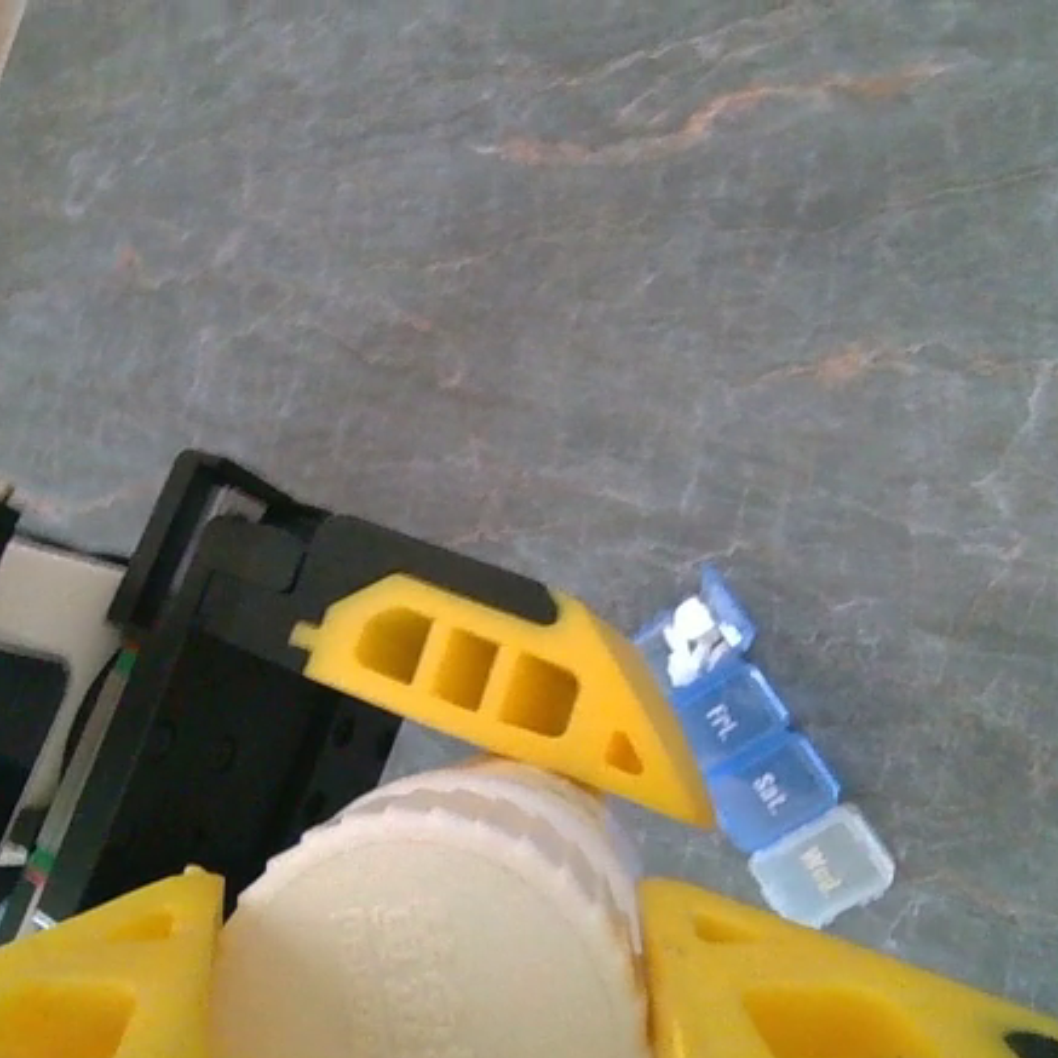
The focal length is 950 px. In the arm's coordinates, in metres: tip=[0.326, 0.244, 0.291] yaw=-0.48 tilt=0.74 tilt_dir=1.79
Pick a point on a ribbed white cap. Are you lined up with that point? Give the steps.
Ribbed white cap: pixel (432, 957)
Going straight down, the gripper lands at: (444, 929)
Offset right in the image ≈ 0.007 m
Offset up in the image ≈ 0.002 m
Image right, in the arm's axes = (cos(yaw), sin(yaw)) = (cos(-0.48), sin(-0.48)) = (0.887, -0.462)
Image up, in the arm's axes = (-sin(yaw), cos(yaw)) = (0.462, 0.887)
Move = offset right × image right + offset up × image up = 0.007 × (0.887, -0.462) + 0.002 × (0.462, 0.887) = (0.007, -0.001) m
Goal = tip + move = (0.326, 0.244) + (0.007, -0.001) = (0.333, 0.243) m
Distance to move = √(0.007² + (-0.001)²) = 0.007 m
Lined up (within 0.02 m)? 0.007 < 0.02, so yes
